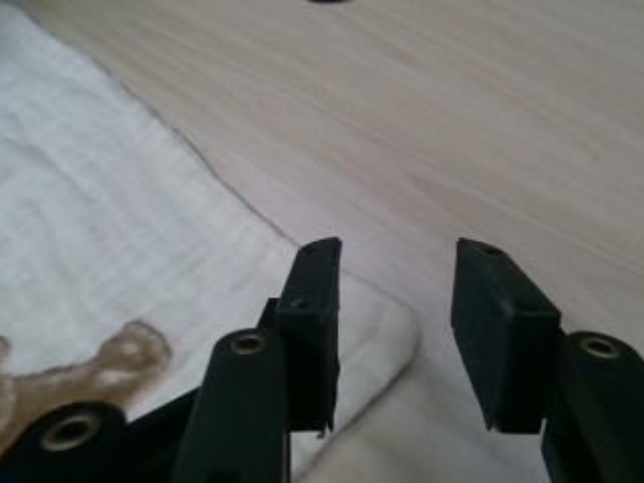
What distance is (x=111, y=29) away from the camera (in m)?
0.243

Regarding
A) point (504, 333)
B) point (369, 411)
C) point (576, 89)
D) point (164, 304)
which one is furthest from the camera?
point (576, 89)

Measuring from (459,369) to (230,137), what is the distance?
134 mm

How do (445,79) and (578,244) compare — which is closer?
(578,244)

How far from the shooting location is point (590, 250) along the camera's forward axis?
0.150 m

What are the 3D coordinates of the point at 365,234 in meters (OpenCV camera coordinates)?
(0.017, -0.003, 0.165)

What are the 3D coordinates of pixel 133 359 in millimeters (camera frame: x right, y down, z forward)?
(-63, 40, 153)

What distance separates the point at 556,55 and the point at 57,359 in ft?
0.798

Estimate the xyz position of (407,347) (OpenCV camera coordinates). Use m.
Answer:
(0.028, 0.035, 0.143)

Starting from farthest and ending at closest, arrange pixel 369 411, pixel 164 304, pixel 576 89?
1. pixel 576 89
2. pixel 164 304
3. pixel 369 411

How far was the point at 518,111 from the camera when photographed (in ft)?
0.607

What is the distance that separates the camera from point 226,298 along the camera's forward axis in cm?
15.9

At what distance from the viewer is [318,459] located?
13.0cm

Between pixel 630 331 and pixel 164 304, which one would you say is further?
pixel 164 304

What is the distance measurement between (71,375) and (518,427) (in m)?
0.143

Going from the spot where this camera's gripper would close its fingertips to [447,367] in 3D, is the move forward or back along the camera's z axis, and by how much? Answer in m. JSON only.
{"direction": "forward", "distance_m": 0.027}

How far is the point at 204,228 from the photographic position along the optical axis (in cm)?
17.5

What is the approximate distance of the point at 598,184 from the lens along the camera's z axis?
163mm

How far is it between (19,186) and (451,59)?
202 millimetres

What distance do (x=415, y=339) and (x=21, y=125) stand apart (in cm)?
20.5

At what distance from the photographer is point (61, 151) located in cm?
20.3

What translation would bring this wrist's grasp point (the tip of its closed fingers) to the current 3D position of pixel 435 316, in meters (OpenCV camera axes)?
(0.022, 0.019, 0.035)

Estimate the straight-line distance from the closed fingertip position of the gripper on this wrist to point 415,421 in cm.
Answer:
5.4

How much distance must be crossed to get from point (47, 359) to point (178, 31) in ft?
0.566

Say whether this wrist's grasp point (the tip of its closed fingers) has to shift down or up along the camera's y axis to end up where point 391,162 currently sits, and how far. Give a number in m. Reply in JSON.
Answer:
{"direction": "up", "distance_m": 0.039}

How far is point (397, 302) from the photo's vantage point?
5.92 inches

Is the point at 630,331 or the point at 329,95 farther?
the point at 329,95
